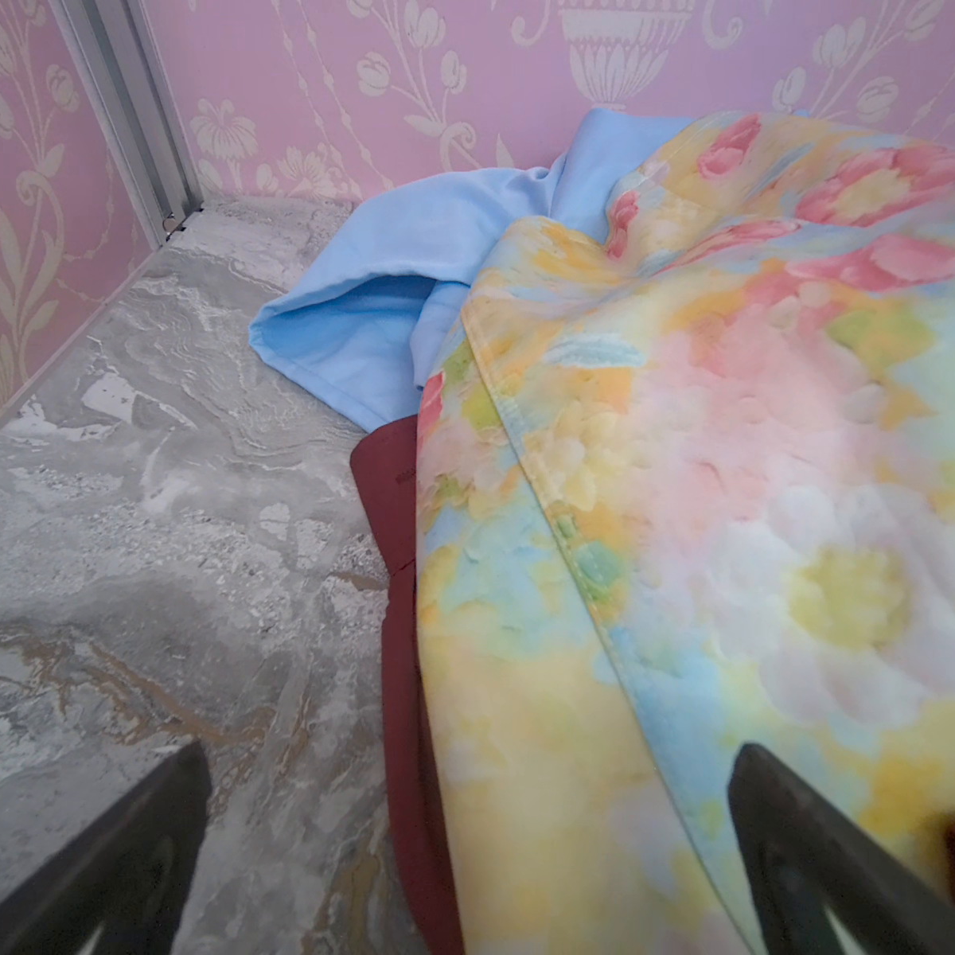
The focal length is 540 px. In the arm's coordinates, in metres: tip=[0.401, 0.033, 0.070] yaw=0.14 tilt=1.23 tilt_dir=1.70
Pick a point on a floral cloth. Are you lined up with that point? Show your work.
Floral cloth: pixel (785, 496)
Going straight down, the gripper lands at: (463, 800)
Gap right in the picture ~ 0.070 m
Gap up in the picture ~ 0.048 m
Picture right, in the arm's axes = (cos(yaw), sin(yaw)) = (cos(0.14), sin(0.14)) = (0.990, 0.140)
Picture up, in the arm's axes = (-sin(yaw), cos(yaw)) = (-0.140, 0.990)
Move = gap right * picture right + gap up * picture up = 0.070 * (0.990, 0.140) + 0.048 * (-0.140, 0.990) = (0.063, 0.057) m
Goal = tip + move = (0.401, 0.033) + (0.063, 0.057) = (0.464, 0.090) m
Length of the move = sqrt(0.063**2 + 0.057**2) = 0.085 m
Lined up (within 0.02 m)? 0.085 >= 0.02, so no
